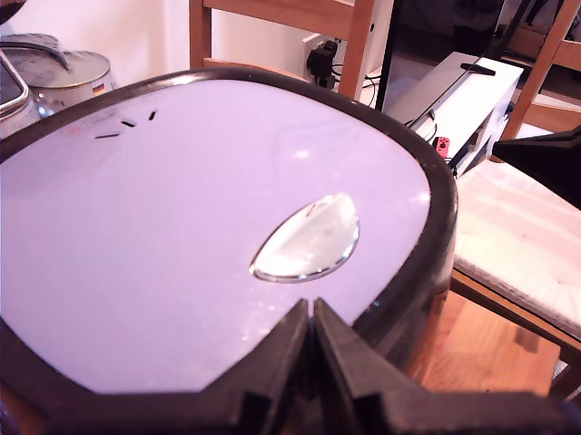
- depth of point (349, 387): 80 mm
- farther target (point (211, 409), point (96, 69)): Point (96, 69)
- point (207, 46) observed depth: 756 mm
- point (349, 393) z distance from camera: 78 mm
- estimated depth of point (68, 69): 441 mm
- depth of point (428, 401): 55 mm
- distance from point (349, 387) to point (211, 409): 33 mm
